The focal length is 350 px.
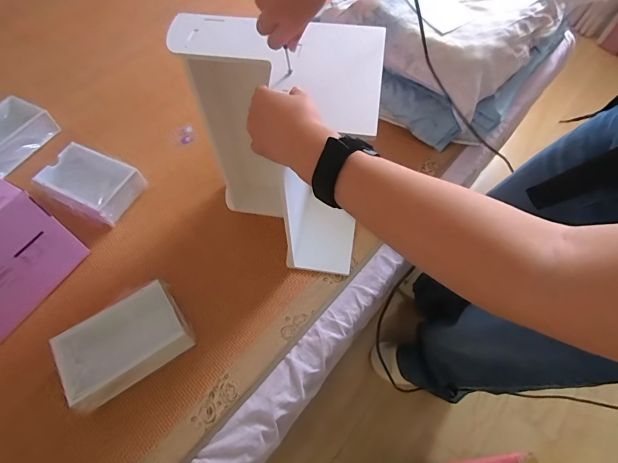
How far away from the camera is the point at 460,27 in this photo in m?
0.714

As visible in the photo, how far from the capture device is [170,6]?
4.013 feet

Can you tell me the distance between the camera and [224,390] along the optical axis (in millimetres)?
569

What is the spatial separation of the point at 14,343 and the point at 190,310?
0.965 ft

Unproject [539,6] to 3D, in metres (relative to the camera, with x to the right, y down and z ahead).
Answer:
(0.483, -0.473, 0.733)

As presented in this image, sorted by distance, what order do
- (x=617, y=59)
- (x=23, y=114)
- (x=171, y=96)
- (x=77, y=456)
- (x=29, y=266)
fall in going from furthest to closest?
1. (x=617, y=59)
2. (x=171, y=96)
3. (x=23, y=114)
4. (x=29, y=266)
5. (x=77, y=456)

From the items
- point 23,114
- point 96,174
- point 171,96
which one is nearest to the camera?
point 96,174

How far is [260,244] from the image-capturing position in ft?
2.363

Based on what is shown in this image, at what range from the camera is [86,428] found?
21.61 inches

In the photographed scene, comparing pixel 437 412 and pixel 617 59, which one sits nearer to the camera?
pixel 437 412

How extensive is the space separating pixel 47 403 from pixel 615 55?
255.7 centimetres

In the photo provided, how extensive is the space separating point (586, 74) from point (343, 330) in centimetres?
199.4

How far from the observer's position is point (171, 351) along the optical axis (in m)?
0.581

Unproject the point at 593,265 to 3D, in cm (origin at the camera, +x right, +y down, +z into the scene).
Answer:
(13.8, 1.6, 16.9)

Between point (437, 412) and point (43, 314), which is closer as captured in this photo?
point (43, 314)

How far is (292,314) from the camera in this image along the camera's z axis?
0.637 m

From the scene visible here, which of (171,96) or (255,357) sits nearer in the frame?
(255,357)

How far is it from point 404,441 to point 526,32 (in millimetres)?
1024

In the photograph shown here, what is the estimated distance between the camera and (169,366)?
23.52 inches

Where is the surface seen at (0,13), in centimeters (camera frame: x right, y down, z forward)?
(-104.1, -73.4, 117.8)

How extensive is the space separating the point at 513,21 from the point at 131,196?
0.864 meters

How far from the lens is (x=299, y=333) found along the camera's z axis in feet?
2.012

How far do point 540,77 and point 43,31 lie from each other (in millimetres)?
1559
